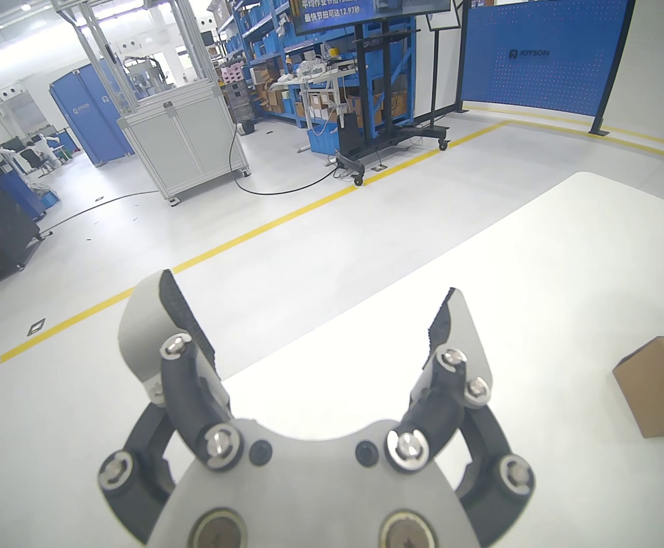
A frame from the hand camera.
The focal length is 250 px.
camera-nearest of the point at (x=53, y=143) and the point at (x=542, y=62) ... the point at (x=542, y=62)
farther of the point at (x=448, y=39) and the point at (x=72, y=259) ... the point at (x=448, y=39)
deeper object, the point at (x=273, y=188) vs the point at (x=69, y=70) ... the point at (x=69, y=70)
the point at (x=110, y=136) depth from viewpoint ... 4.4 m
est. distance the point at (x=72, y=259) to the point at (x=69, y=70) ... 4.6 m
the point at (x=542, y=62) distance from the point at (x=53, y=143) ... 8.5 m
